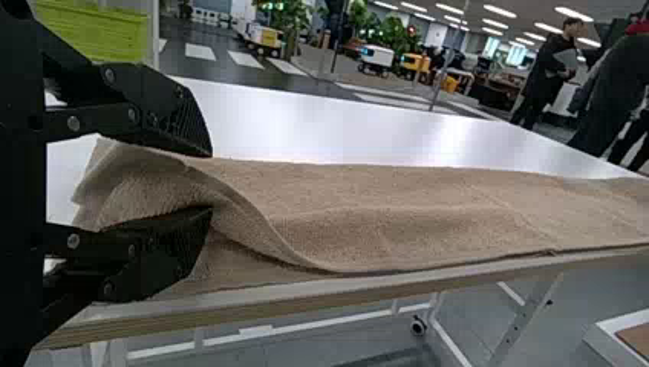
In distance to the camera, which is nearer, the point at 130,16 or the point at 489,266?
the point at 489,266

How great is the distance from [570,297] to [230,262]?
2159 millimetres

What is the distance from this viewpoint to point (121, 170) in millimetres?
211

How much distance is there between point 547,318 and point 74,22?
239.6 cm

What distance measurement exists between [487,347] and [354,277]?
56.51 inches

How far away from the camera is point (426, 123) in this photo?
0.775 metres

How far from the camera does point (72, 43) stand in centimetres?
125.3

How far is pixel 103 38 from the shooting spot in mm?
1277

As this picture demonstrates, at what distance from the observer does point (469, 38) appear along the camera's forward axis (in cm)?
624.8

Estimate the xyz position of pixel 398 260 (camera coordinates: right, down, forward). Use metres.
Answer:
(0.058, 0.062, 0.260)

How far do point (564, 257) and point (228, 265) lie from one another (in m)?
0.321

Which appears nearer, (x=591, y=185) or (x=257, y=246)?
(x=257, y=246)

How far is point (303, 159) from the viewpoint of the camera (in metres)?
0.411

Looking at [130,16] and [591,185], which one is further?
[130,16]

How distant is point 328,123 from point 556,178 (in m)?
0.373

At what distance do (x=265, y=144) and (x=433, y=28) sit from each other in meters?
7.234

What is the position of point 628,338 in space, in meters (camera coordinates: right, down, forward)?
(1.334, 0.690, 1.447)

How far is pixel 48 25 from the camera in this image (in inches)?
47.23

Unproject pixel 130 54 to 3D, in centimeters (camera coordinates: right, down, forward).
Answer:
(-79.2, -52.3, 134.2)

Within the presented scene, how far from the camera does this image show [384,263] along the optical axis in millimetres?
252

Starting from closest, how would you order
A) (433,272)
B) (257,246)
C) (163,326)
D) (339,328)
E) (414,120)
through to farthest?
(163,326) < (257,246) < (433,272) < (414,120) < (339,328)

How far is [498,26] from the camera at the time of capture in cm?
600.5

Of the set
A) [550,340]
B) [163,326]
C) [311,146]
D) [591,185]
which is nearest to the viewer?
[163,326]
